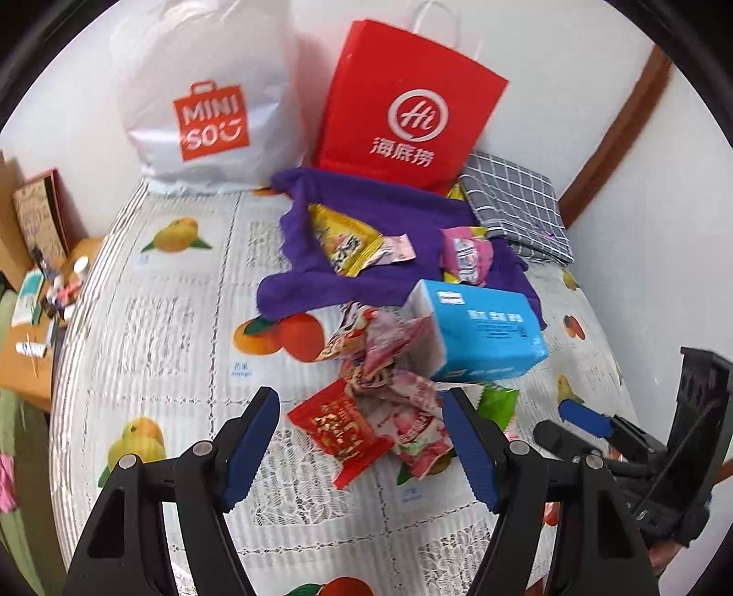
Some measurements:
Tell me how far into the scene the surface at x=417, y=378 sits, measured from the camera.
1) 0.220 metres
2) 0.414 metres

1) 0.220 metres

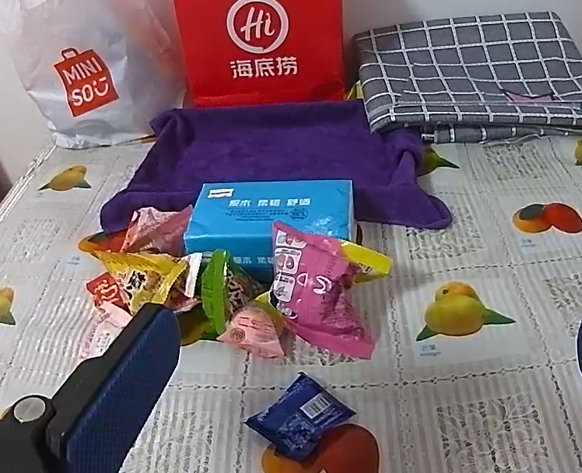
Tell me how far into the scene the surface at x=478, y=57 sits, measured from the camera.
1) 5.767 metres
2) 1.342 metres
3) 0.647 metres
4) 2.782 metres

3) 0.647 metres

